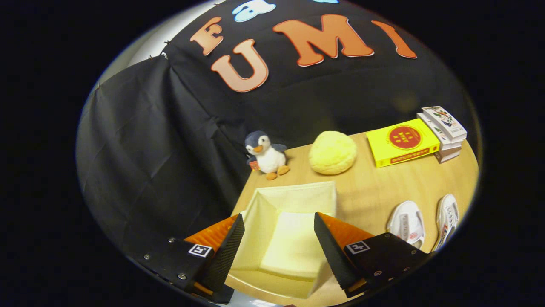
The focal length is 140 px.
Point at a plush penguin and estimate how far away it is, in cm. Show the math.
Pixel: (266, 155)
Endpoints: (244, 142), (288, 170)
Apparent size = sqrt((288 - 244)^2 + (170 - 142)^2) = 52 px
Physical size: about 21.5 cm
Depth = focal length * physical size / apparent size = 140 * 21.5 / 52 = 57.9 cm
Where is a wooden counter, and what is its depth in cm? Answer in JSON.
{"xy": [383, 183], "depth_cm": 32.1}
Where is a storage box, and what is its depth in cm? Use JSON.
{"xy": [294, 194], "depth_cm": 30.1}
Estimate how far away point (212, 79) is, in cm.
62.4
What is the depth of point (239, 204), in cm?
55.9
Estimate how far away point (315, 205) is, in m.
0.318
